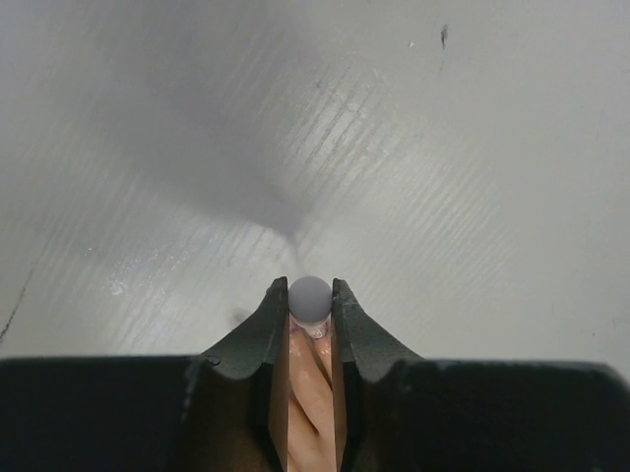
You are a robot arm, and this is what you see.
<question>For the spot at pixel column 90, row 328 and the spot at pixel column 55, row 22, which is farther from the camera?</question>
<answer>the spot at pixel column 90, row 328</answer>
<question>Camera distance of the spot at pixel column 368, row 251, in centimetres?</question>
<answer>about 18.3 cm</answer>
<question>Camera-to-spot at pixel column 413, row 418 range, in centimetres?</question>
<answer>about 3.6 cm</answer>
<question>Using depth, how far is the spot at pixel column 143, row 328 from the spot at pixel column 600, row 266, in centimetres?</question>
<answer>about 25.0 cm</answer>
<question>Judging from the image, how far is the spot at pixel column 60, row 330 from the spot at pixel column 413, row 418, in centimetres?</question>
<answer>about 18.5 cm</answer>
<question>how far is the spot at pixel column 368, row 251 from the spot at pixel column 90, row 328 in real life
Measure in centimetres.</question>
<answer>about 13.2 cm</answer>
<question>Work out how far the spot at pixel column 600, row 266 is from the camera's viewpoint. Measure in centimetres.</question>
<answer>about 22.0 cm</answer>
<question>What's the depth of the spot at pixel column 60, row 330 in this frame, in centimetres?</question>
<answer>about 17.1 cm</answer>
